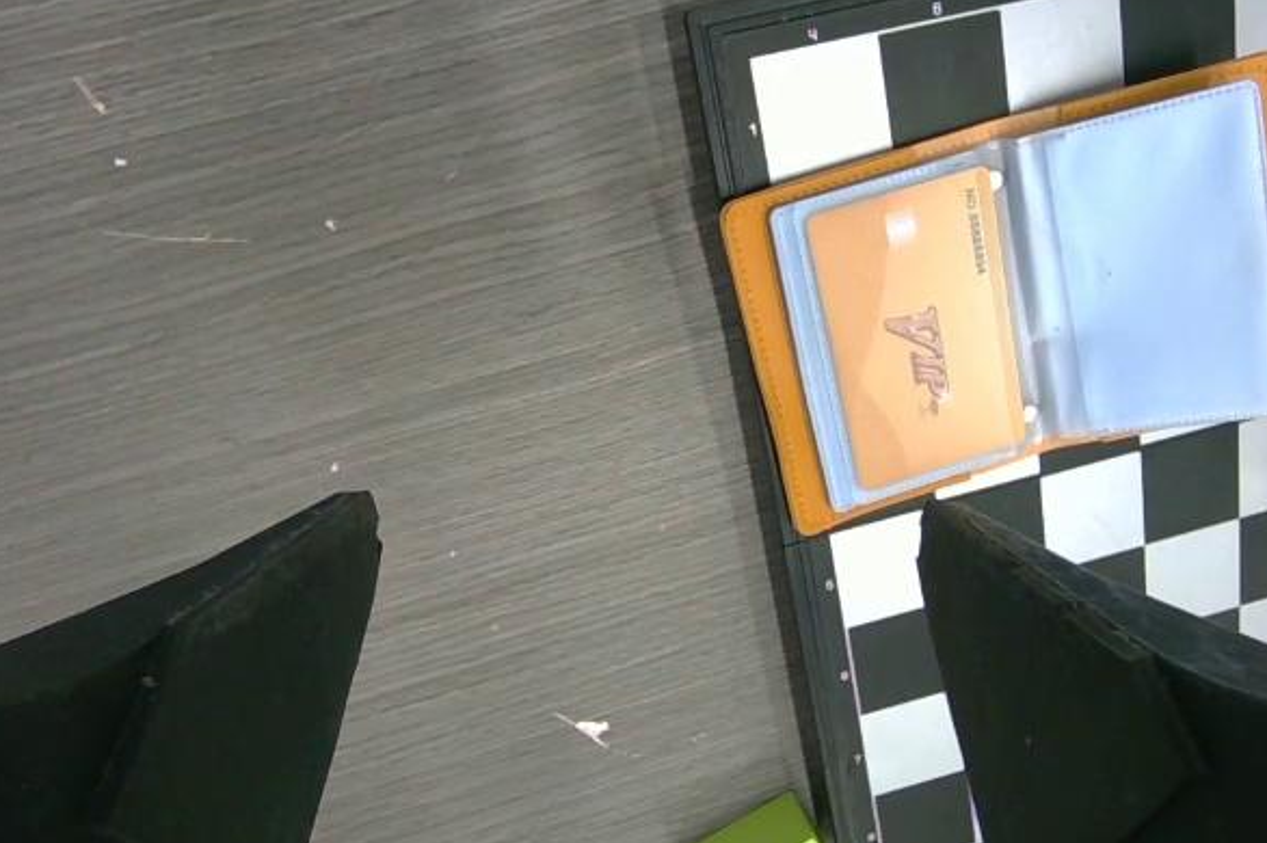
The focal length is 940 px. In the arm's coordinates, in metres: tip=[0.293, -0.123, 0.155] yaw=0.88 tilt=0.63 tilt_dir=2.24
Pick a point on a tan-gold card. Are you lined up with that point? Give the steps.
Tan-gold card: at (907, 247)
Going straight down, the gripper lands at: (575, 338)
Error right in the picture ≈ 0.091 m
Error up in the picture ≈ 0.030 m
Picture right, in the arm's axes = (cos(yaw), sin(yaw)) = (cos(0.88), sin(0.88)) = (0.637, 0.771)
Picture up, in the arm's axes = (-sin(yaw), cos(yaw)) = (-0.771, 0.637)
Move = error right * picture right + error up * picture up = 0.091 * (0.637, 0.771) + 0.030 * (-0.771, 0.637) = (0.035, 0.089) m
Target = tip + move = (0.293, -0.123) + (0.035, 0.089) = (0.328, -0.034) m
Distance to move = sqrt(0.035^2 + 0.089^2) = 0.096 m
Lined up (within 0.02 m)? 0.096 >= 0.02, so no
